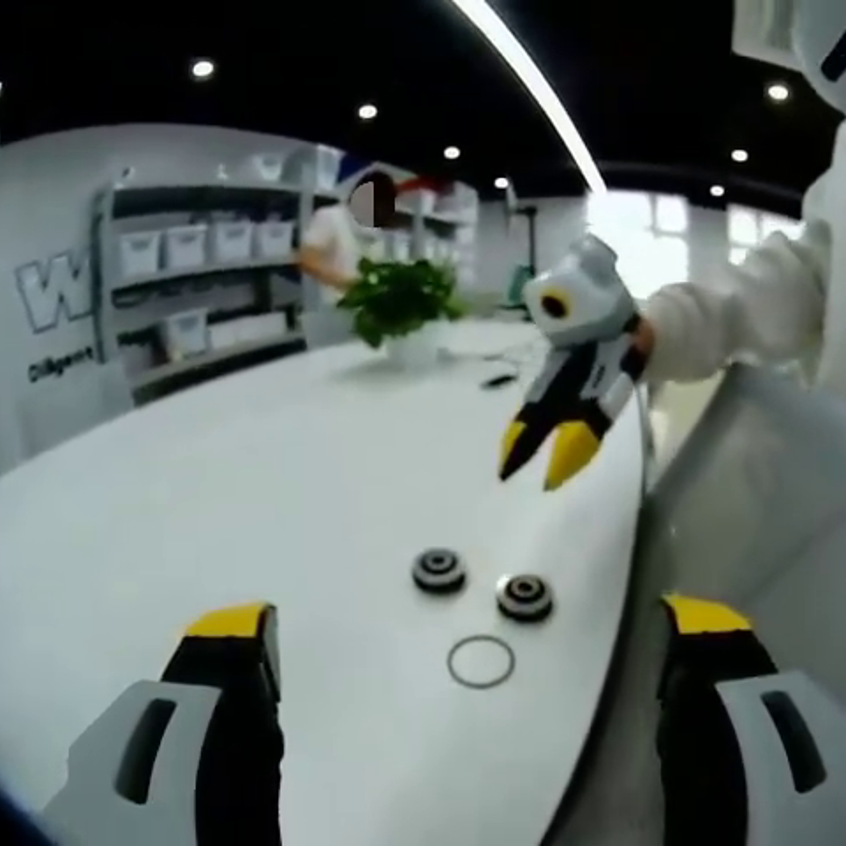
- How wide is the small metal wheel located at column 439, row 571, so I know how far to open the claw? Tell me briefly.
- Looks like 4.0 centimetres.
- Tell which is farther away: the small metal wheel located at column 439, row 571 or the plant. Tell me briefly.
- The plant is more distant.
- Can you tell how far the white sleeve located at column 760, row 307 is from the camera? Tell me briefly.
- Depth: 26.9 centimetres.
